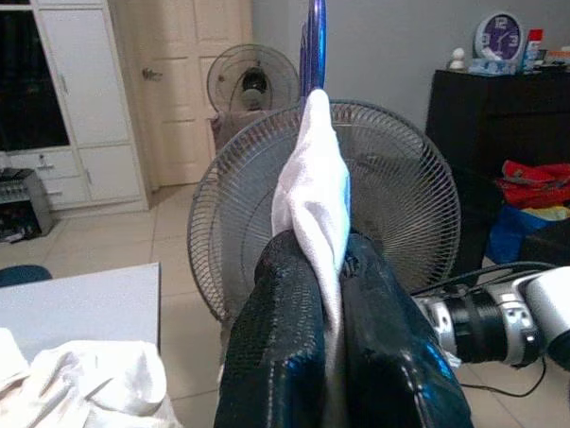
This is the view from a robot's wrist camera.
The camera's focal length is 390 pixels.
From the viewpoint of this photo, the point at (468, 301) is 30.7 cm away.
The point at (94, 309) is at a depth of 55.2 cm.
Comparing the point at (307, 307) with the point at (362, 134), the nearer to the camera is the point at (307, 307).
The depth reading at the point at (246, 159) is 59.4 cm.
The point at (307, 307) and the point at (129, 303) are 56.3 cm apart.
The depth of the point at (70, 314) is 54.4 cm.
